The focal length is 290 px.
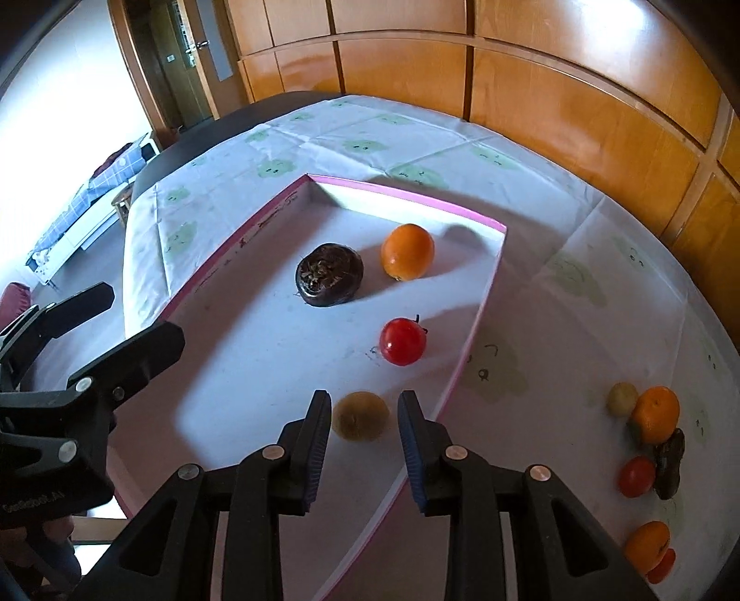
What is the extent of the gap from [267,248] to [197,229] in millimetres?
119

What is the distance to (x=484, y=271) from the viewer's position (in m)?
0.191

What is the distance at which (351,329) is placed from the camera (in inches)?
7.02

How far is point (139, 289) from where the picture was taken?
23.1 centimetres

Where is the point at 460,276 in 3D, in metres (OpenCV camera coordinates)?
(0.068, -0.033, 0.191)

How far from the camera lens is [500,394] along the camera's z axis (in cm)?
15.0

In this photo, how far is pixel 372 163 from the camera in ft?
0.939

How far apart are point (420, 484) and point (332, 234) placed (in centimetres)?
20.0

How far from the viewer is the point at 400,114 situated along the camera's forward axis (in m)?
0.383

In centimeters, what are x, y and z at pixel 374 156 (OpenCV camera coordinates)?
(1.3, -19.8, 29.7)

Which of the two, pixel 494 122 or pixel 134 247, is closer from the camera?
pixel 134 247

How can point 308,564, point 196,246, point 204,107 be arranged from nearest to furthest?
point 308,564, point 196,246, point 204,107

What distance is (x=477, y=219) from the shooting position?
0.189 metres

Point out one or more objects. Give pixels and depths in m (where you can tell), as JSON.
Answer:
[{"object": "dark brown round fruit", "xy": [329, 275], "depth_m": 0.173}, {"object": "red tomato", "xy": [403, 341], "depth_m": 0.148}, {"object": "yellowish small fruit", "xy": [622, 398]}, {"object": "brown kiwi", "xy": [361, 416], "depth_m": 0.134}, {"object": "pink-rimmed tray", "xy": [439, 331], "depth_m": 0.171}]

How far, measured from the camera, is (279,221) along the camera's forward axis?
0.235 meters

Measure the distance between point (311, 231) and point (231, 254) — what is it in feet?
0.232

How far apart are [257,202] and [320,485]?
278 mm

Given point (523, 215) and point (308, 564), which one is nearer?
point (308, 564)
